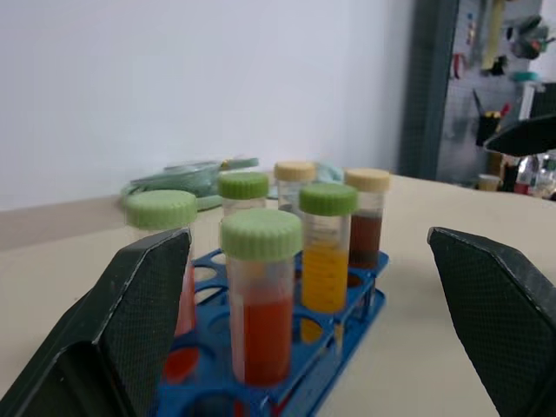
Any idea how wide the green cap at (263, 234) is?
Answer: Around 0.033 meters.
